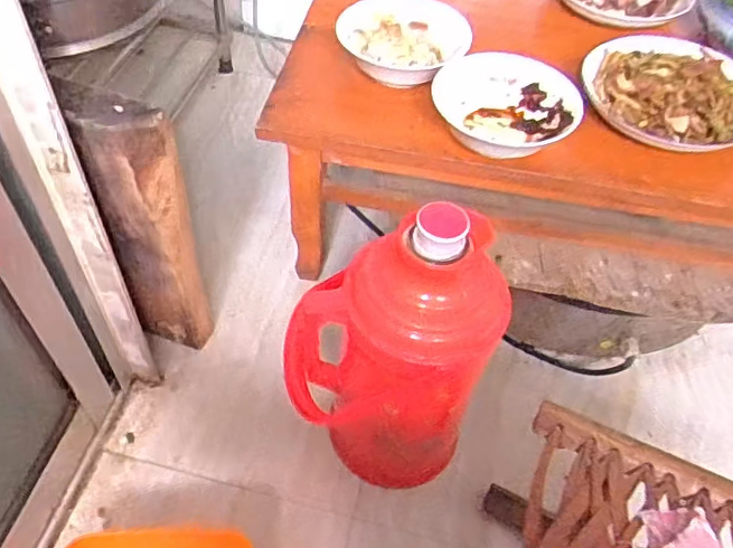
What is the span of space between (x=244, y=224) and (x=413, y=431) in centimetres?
53.5

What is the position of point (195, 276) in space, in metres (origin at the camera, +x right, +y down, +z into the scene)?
(-0.211, 0.004, 0.768)

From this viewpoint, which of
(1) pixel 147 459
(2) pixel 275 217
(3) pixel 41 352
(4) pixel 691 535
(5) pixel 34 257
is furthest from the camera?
(2) pixel 275 217

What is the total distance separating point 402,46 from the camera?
794 millimetres

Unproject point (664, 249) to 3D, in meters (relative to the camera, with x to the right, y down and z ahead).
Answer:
(0.380, -0.031, 0.838)

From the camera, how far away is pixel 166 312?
804 mm

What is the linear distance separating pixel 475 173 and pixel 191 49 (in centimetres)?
77.2

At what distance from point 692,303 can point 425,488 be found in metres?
0.397

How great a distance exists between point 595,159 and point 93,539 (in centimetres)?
69.2

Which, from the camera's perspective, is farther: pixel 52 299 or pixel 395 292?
pixel 52 299

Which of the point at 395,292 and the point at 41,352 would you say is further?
the point at 41,352

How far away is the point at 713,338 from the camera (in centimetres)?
94.3

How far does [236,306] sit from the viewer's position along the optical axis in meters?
0.931

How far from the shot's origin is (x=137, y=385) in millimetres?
834

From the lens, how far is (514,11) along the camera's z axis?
0.925m

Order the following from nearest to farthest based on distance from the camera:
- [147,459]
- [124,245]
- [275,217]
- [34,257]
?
[34,257] < [124,245] < [147,459] < [275,217]

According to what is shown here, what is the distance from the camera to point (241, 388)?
84.8cm

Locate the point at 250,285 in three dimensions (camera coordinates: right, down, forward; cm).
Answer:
(-17.8, 1.8, 95.6)

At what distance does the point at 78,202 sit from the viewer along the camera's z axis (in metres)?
0.572

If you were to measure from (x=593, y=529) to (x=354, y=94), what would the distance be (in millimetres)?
544

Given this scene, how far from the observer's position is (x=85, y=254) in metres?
0.637

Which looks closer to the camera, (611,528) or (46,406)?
(611,528)

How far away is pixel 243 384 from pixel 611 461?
480 millimetres
